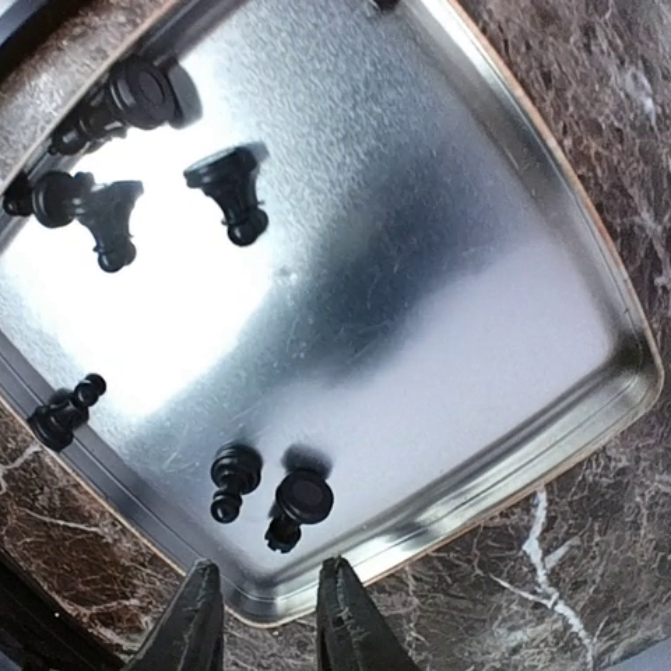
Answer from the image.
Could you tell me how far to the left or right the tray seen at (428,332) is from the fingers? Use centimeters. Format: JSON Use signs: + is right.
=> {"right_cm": 4.4}
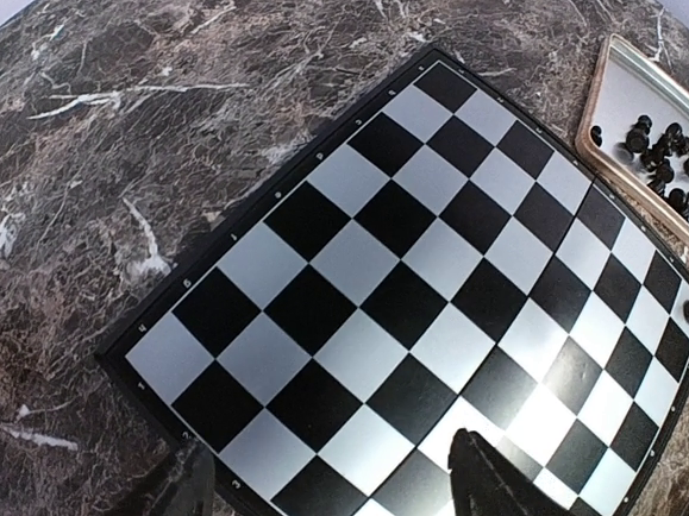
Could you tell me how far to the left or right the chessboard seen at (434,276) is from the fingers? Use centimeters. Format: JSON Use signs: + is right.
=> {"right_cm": 5.1}
